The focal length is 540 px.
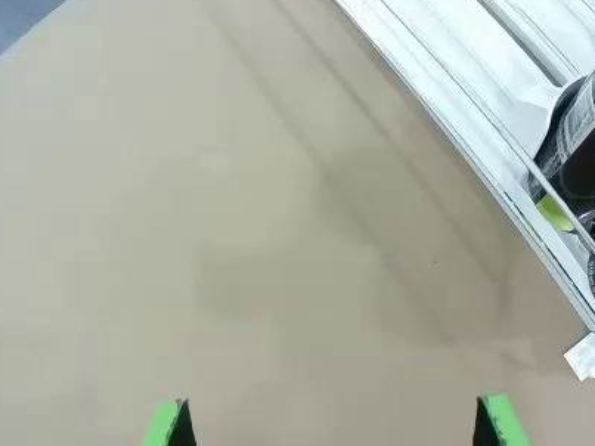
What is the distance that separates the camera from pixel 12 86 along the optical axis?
0.333 m

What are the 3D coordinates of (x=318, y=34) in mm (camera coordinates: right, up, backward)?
(11, 109, -295)

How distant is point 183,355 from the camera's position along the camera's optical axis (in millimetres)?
271

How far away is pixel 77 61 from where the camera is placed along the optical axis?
1.066 feet

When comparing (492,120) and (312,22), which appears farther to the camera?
(312,22)

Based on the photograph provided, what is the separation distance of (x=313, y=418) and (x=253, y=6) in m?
0.239

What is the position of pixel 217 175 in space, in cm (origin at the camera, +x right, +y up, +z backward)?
(-4.4, 2.6, -28.8)

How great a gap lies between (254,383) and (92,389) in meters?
0.097

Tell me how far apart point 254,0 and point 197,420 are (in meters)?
0.246

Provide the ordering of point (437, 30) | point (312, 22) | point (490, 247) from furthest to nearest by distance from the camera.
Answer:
point (312, 22) > point (437, 30) > point (490, 247)

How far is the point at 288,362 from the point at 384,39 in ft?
0.597

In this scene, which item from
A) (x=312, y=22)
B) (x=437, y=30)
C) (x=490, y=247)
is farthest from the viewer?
(x=312, y=22)

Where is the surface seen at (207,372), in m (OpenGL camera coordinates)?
(-0.048, -0.077, -0.266)

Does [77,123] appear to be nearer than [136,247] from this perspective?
No

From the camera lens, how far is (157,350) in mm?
274

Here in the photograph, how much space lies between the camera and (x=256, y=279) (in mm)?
272

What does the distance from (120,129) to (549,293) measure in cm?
25.8

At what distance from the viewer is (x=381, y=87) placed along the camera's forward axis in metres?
0.282

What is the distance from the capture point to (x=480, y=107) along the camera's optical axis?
0.260 m

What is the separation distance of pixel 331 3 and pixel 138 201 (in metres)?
0.162

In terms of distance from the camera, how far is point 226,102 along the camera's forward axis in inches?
11.66

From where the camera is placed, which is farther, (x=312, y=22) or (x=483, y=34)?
(x=312, y=22)

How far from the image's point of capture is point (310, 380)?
10.08 inches
